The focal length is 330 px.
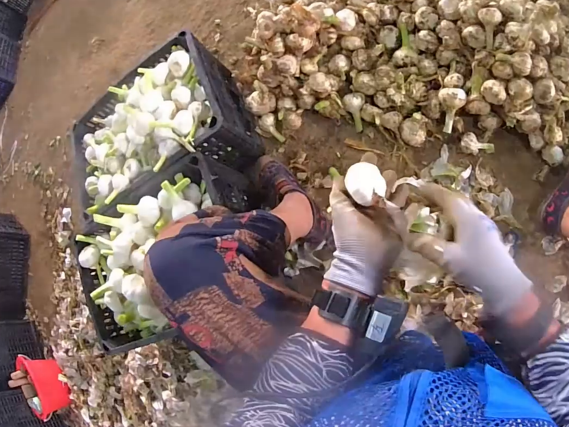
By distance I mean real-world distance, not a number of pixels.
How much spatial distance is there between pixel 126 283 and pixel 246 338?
35.6cm

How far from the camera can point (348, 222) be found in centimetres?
37.2

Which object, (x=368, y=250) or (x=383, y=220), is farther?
(x=383, y=220)

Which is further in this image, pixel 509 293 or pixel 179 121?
pixel 179 121

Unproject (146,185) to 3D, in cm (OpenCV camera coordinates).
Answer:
(-29.3, -5.2, 66.0)

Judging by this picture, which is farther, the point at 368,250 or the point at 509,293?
the point at 368,250

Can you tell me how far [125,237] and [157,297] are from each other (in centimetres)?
34.9

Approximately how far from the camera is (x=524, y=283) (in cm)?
27.4

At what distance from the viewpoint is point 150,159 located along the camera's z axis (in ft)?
2.349

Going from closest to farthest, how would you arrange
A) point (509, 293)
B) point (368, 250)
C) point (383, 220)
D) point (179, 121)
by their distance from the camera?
1. point (509, 293)
2. point (368, 250)
3. point (383, 220)
4. point (179, 121)

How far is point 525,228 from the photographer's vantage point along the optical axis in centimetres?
57.9

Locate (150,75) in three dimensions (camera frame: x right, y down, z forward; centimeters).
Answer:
(-31.2, -29.6, 66.0)

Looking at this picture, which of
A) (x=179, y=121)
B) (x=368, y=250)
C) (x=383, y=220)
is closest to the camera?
(x=368, y=250)

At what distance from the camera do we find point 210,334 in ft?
1.141

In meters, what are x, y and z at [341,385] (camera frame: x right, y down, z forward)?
(0.056, 0.193, 0.333)

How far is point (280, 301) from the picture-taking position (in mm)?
403

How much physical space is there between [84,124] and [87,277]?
40.5cm

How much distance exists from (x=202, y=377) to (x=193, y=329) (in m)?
0.419

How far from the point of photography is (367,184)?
368 millimetres

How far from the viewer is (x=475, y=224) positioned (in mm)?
290

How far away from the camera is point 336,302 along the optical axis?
34.2 centimetres

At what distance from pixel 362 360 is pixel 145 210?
0.488 metres

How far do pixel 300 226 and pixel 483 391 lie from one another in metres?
0.464
